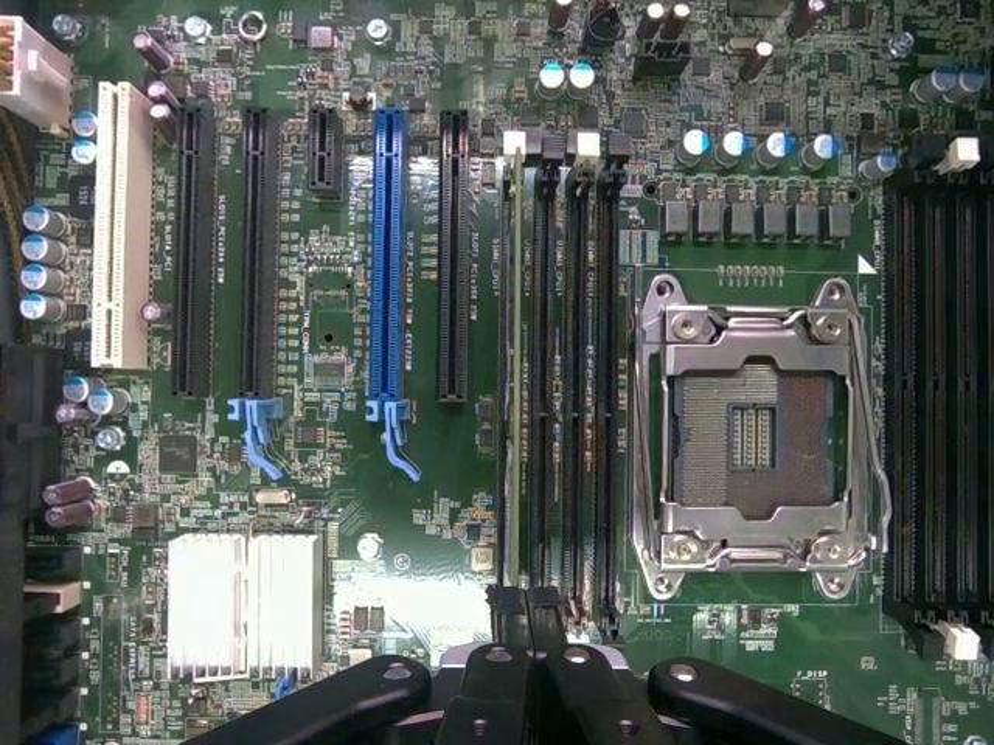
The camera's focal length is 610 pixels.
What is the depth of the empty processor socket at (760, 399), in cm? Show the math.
Actual size ~ 8.4 cm
Edge pixels: (760, 306), (760, 568)
Apparent size = 568 - 306 = 262 px
Depth = focal length * actual size / apparent size = 610 * 8.4 / 262 = 19.6 cm
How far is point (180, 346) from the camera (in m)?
0.190
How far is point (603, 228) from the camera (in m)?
0.197
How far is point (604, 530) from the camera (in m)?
0.196
